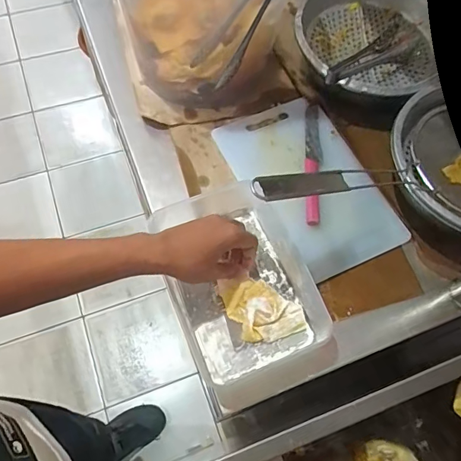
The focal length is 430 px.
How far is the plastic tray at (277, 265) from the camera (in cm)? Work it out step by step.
Opposite edges: (196, 195), (282, 391)
Real size ~ 28.1 cm
Apparent size = sqrt((282 - 196)**2 + (391 - 195)**2) = 214 px
Distance = focal length * real size / apparent size = 430 * 28.1 / 214 = 56.5 cm
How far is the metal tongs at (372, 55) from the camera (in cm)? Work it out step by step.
Opposite edges: (330, 85), (409, 22)
Real size ~ 16.8 cm
Apparent size = sqrt((409 - 330)**2 + (85 - 22)**2) = 101 px
Distance = focal length * real size / apparent size = 430 * 16.8 / 101 = 71.5 cm
